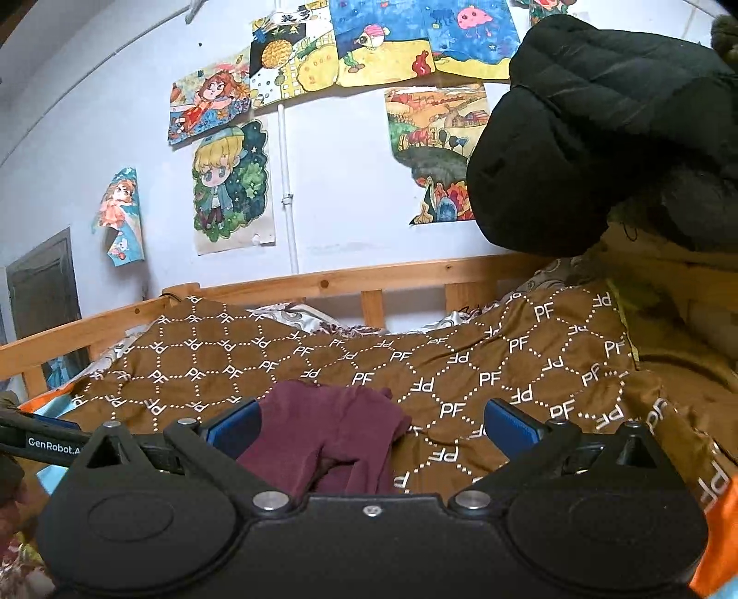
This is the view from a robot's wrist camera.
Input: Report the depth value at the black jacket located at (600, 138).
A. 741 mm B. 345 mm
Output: B
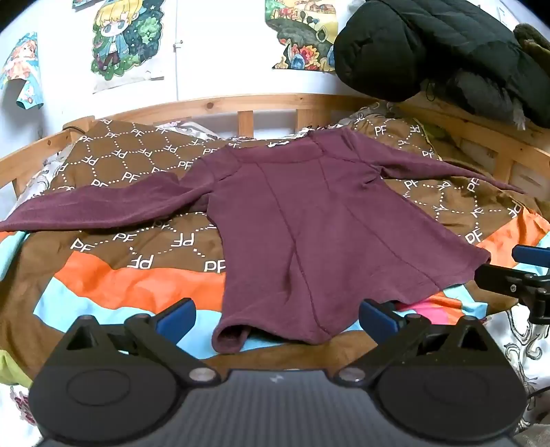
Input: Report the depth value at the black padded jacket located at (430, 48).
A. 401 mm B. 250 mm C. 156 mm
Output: A
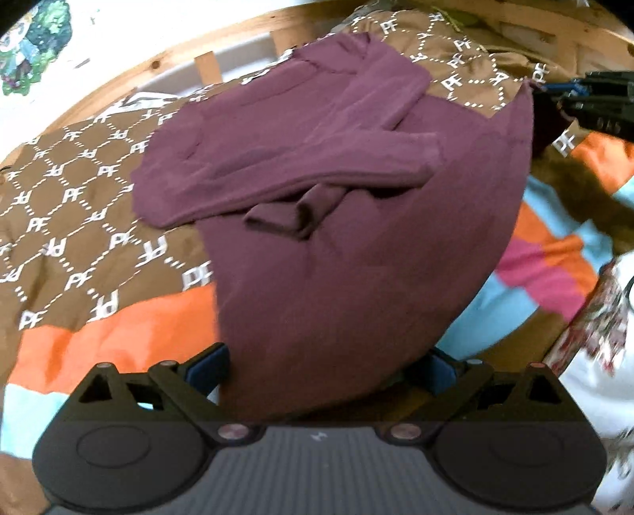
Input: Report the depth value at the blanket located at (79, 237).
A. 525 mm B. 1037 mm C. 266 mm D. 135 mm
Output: C
